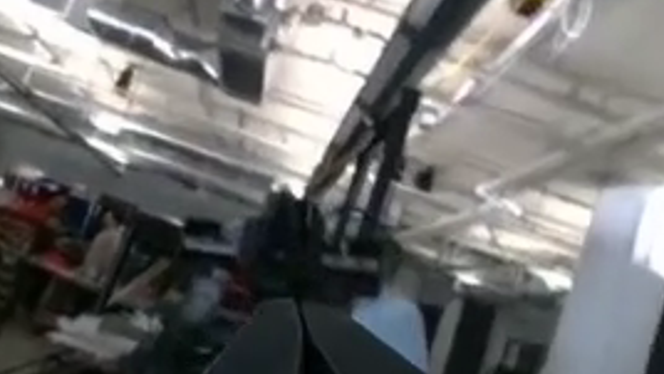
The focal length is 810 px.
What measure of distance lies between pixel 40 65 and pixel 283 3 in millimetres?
1846

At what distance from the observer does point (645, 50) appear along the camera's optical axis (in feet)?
14.047

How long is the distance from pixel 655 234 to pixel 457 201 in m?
1.325

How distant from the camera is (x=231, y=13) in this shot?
483.6 centimetres

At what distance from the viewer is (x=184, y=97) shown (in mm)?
5552

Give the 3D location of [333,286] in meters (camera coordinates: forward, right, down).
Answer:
(0.726, -0.001, 0.089)

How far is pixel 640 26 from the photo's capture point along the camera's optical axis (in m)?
4.097

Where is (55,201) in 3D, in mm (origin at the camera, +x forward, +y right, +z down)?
(5167, -1842, 97)

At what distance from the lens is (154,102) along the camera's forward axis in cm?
554.5

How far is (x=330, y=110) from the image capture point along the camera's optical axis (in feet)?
18.602

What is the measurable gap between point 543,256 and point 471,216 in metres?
0.563

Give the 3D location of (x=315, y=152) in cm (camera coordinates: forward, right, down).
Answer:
(566.1, -13.0, -24.2)

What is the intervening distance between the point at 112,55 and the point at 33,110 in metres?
0.674

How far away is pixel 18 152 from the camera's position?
210.00 inches

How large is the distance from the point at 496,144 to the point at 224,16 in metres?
2.101

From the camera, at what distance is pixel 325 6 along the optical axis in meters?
4.711

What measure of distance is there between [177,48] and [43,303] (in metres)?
1.908

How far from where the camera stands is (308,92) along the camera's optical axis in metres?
5.517
